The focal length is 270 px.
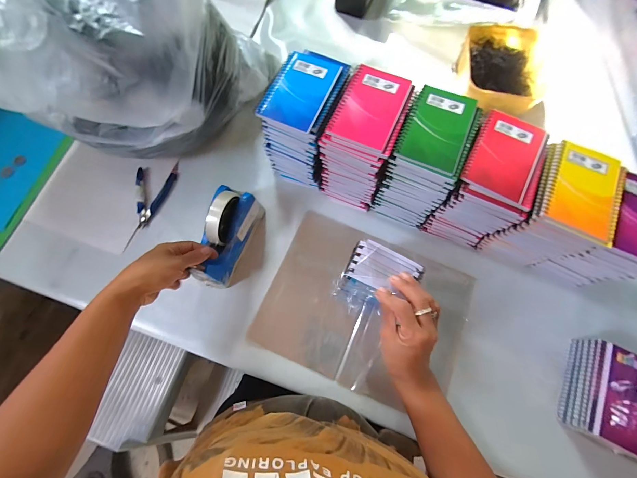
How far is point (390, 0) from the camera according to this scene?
71.7cm

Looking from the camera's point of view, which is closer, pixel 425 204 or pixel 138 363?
pixel 425 204

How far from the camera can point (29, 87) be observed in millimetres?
272

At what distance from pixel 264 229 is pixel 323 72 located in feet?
0.900

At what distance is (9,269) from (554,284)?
0.951 metres

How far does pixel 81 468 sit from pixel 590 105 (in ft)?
6.357

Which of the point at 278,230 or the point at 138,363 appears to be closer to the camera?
the point at 278,230

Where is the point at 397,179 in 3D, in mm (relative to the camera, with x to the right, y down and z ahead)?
(118, -88, 407)

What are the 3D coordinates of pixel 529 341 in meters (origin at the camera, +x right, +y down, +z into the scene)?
(0.353, 0.172, 0.459)

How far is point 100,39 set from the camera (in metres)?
0.274

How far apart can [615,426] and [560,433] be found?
0.414ft

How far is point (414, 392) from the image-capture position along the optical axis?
12.71 inches

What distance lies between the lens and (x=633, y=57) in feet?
2.208

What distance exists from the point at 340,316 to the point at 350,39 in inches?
25.34

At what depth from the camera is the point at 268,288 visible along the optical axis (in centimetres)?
48.0

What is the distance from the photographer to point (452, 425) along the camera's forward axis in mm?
304

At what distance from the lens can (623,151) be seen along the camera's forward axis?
0.598 metres

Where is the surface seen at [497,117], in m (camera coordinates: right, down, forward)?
(0.257, -0.173, 0.393)

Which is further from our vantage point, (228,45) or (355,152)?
(228,45)

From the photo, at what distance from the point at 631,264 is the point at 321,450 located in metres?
0.472

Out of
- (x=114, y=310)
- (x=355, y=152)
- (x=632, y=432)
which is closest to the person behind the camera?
(x=114, y=310)

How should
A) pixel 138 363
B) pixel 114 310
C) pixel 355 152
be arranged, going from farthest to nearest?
pixel 138 363 → pixel 355 152 → pixel 114 310

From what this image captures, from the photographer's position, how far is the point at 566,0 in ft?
2.284
